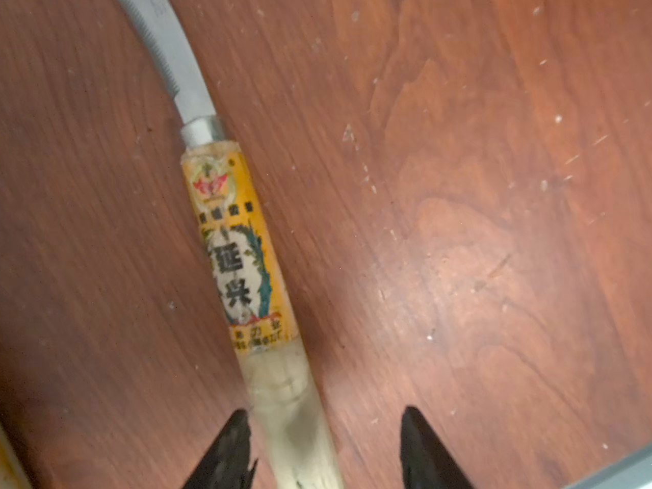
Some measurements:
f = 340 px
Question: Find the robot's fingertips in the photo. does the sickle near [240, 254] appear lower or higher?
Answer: In the photo, the sickle near [240, 254] appears higher than the robot's fingertips.

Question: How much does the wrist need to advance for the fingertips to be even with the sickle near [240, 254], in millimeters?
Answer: Around 33 mm to go.

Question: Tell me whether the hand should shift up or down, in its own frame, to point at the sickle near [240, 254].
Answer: It's up.

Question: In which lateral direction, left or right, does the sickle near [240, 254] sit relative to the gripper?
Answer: Hmm, left.

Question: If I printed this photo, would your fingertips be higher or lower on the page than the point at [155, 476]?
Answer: The fingertips are higher in the photo.

